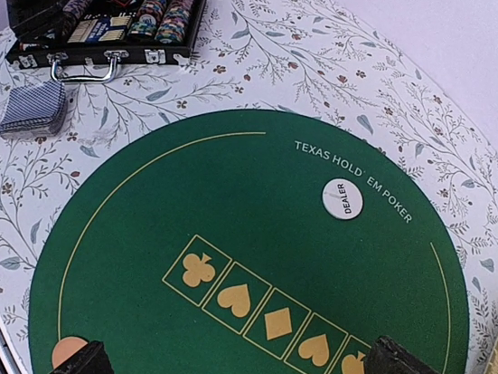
1. Suppose another picture is butted against this photo's left edge. Is the orange disc at (67, 347) nearer that shared border than the opposite edge?
yes
2. If I poke the black case at (136, 52) on its left side, will it slide toward the centre of the photo?
yes
